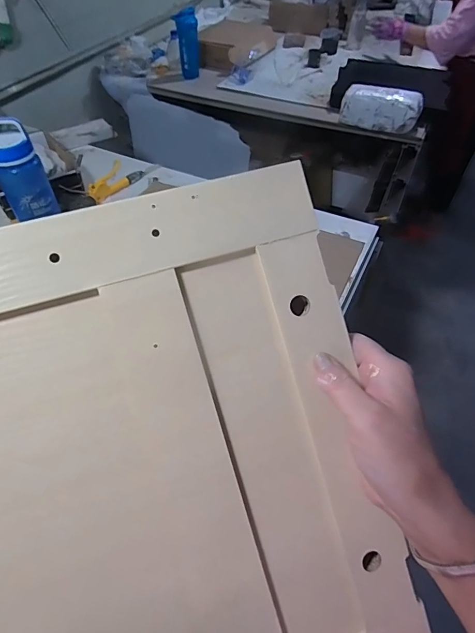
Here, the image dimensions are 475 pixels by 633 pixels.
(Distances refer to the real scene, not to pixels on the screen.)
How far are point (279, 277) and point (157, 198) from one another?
0.10 meters

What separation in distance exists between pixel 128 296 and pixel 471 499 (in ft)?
7.21

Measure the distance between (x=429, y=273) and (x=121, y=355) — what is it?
2.63m

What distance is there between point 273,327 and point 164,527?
148 millimetres

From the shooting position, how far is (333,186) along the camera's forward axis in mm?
2079

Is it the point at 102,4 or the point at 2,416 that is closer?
the point at 2,416

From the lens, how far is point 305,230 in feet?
0.89

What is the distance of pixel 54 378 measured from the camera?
24.7 centimetres

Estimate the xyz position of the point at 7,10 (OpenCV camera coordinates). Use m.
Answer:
(-0.757, -1.007, 1.277)

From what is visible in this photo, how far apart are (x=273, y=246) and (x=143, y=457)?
165mm

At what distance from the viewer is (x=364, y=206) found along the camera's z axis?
6.244 feet

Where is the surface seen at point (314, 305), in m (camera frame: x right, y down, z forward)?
(0.054, -0.008, 0.272)

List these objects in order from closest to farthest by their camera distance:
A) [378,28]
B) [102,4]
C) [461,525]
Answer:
[461,525]
[102,4]
[378,28]

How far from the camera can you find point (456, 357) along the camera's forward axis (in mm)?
1875

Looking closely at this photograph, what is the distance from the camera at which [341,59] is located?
190.1 centimetres

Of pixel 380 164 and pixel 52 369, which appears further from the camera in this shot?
pixel 380 164

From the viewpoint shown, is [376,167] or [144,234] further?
[376,167]

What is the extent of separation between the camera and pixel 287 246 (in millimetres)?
269

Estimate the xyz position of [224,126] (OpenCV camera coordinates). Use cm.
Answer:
(-5.6, -80.0, 163.7)

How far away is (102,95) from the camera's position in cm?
180.1

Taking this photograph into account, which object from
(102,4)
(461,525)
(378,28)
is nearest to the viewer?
(461,525)

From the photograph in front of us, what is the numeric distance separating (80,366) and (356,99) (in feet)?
4.61

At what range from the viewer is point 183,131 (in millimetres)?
1716
